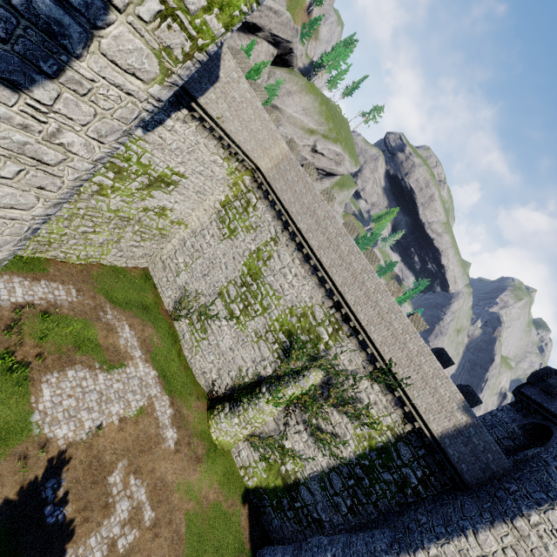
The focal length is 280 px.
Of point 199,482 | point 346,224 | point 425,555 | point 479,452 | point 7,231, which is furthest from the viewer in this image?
point 346,224

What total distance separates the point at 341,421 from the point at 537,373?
15445mm

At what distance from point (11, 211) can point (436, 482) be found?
2294 cm

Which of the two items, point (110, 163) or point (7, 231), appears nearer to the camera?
point (7, 231)

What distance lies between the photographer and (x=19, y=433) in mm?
11883

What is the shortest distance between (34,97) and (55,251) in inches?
650

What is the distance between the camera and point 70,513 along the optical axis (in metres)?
12.1

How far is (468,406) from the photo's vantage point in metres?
15.9

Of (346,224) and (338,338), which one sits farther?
(346,224)

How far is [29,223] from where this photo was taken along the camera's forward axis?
6.05m

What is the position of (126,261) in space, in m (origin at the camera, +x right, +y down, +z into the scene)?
(-12.03, -1.34, 22.06)

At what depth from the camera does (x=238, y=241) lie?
22188mm

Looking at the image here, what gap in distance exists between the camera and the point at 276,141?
1989 cm

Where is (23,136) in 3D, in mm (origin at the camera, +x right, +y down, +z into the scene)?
(-4199, -2339, 4578)

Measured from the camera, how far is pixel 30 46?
373cm

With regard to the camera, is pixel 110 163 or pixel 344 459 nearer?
pixel 110 163

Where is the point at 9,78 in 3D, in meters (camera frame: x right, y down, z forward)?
(-3.76, -2.79, 3.89)

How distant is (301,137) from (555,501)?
187 feet

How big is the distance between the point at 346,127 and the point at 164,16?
2833 inches

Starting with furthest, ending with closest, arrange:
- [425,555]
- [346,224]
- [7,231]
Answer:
[346,224]
[425,555]
[7,231]

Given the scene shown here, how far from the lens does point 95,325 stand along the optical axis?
17297 mm

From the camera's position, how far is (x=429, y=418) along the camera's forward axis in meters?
16.6

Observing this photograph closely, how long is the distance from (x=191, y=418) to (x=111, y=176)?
16448mm
